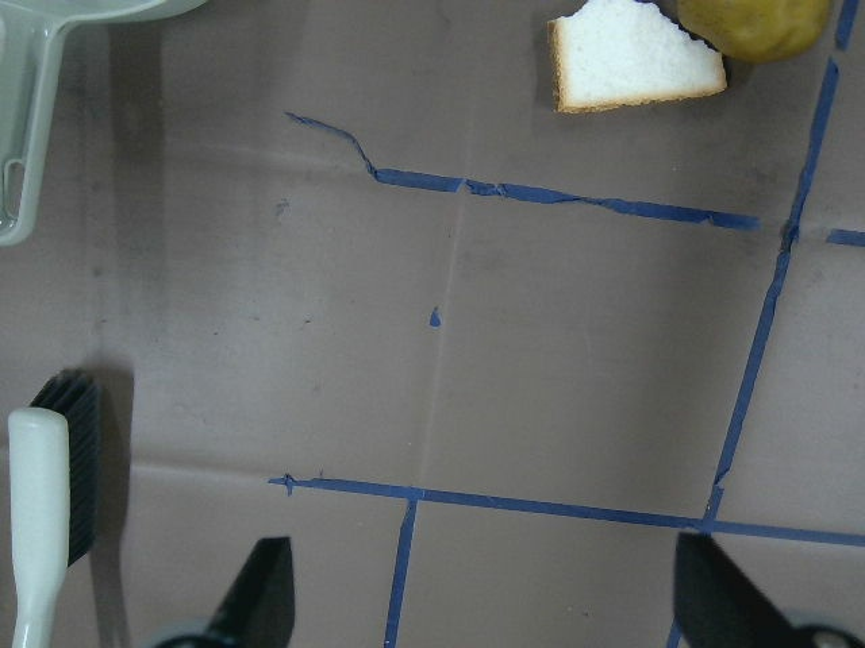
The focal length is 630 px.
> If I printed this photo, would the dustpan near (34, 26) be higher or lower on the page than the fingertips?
higher
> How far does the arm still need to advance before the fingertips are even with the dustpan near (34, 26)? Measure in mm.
214 mm
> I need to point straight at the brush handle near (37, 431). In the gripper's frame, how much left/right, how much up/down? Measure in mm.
274 mm to the left, then 41 mm down
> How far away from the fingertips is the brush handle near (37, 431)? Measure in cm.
37.2 cm
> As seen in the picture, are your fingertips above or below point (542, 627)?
above
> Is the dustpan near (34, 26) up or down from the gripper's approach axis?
up
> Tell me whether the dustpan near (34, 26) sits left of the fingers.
yep
